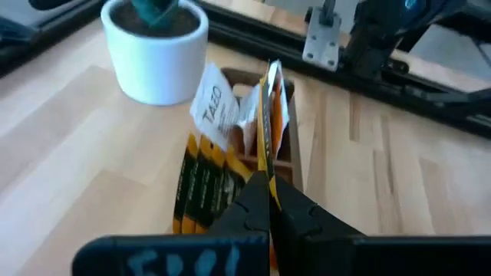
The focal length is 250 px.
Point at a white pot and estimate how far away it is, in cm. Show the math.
Pixel: (159, 62)
Opposite edges: (110, 52), (205, 52)
Apparent span = 205 - 110 = 95 px
True span ≈ 9.0 cm
Depth = focal length * true span / apparent span = 250 * 9.0 / 95 = 23.7 cm
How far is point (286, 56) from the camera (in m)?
0.341
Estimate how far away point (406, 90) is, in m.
0.337
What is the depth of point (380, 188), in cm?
25.6
